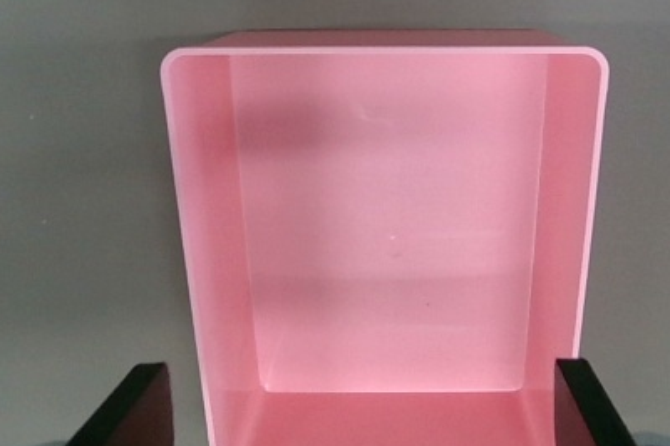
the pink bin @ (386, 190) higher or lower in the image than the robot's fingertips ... higher
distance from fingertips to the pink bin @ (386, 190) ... 12.3 in
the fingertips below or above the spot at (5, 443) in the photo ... above
